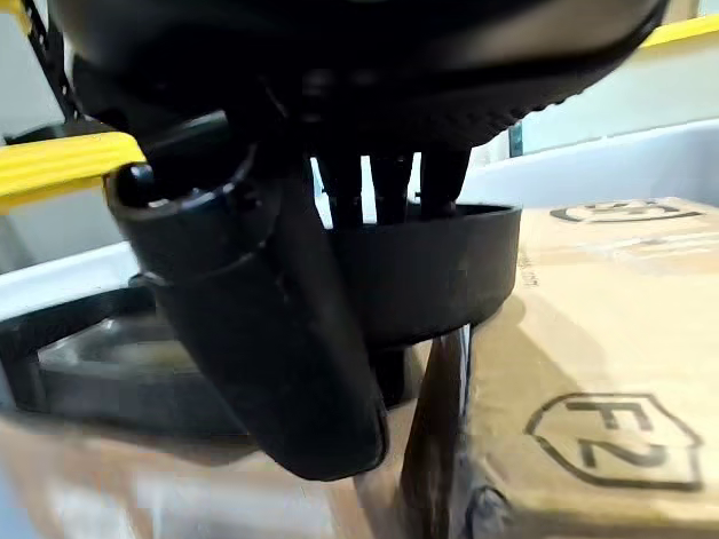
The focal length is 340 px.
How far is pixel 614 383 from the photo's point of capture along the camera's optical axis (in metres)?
0.074

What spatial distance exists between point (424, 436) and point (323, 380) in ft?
0.157

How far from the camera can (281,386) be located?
0.065 metres

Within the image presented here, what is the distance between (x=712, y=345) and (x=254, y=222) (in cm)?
10.3

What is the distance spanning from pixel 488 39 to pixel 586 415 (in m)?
0.070

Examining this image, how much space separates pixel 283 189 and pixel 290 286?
0.017m

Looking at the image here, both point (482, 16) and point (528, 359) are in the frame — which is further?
point (528, 359)

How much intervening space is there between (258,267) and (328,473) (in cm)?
4.9

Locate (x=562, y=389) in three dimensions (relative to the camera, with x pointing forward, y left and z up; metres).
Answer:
(0.075, -0.044, -0.026)

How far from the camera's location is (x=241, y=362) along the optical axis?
0.063 meters

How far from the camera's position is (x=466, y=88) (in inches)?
2.44

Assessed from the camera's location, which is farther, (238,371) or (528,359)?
(528,359)

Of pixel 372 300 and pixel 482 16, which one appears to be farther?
pixel 372 300

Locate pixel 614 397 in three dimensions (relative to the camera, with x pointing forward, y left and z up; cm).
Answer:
(7.1, -5.2, -2.6)

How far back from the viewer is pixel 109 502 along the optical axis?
0.134m

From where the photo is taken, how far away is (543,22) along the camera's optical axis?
0.157 feet

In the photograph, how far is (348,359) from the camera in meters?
0.070

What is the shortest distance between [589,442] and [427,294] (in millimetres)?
44

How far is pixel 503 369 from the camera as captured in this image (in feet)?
0.275

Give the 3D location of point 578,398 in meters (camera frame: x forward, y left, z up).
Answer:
(0.072, -0.046, -0.027)

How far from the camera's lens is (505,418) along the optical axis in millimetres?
71
